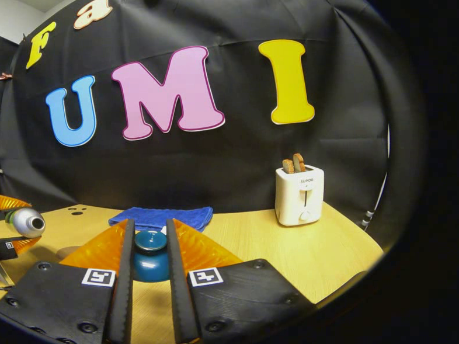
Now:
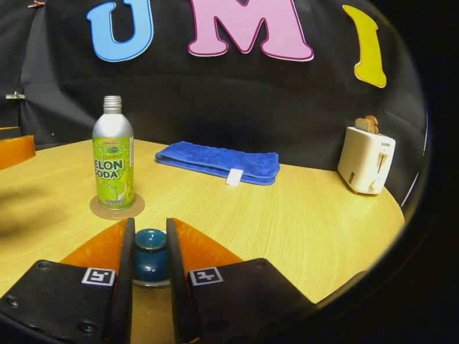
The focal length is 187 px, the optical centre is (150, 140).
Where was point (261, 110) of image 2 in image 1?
[188, 175]
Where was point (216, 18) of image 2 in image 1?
[140, 103]
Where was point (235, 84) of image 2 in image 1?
[162, 158]
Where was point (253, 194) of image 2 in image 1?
hidden
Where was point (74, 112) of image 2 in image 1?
[45, 185]
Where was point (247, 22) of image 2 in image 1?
[165, 102]
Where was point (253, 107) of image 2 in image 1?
[181, 174]
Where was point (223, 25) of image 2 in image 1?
[147, 109]
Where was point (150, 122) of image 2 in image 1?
[107, 193]
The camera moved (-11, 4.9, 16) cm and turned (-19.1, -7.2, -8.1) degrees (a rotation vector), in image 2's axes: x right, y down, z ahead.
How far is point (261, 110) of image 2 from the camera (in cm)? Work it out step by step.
Same point in image 1: (188, 175)
Lens distortion: too large to triangulate
Depth ≈ 45.5 cm
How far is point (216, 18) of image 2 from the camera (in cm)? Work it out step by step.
Same point in image 1: (140, 103)
Lens distortion: too large to triangulate
Depth ≈ 41.3 cm
